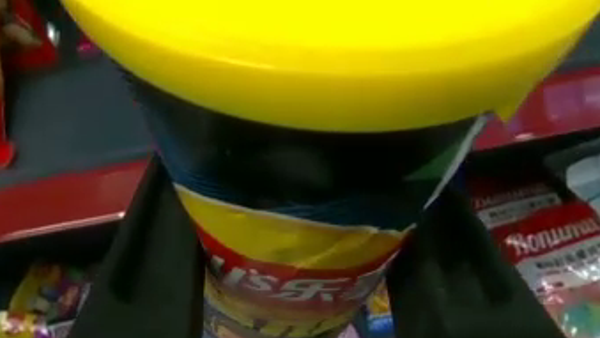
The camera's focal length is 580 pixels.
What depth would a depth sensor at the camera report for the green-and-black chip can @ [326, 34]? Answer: I'd say 49 mm.
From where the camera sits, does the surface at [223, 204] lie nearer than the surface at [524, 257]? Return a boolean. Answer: true
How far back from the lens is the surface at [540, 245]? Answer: The depth is 735 mm.
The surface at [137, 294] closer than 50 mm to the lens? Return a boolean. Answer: false
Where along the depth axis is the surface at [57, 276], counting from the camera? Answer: 835 mm, roughly.
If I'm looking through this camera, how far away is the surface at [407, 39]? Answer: Close to 49 mm.
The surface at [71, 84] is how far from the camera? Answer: Roughly 487 mm from the viewpoint.
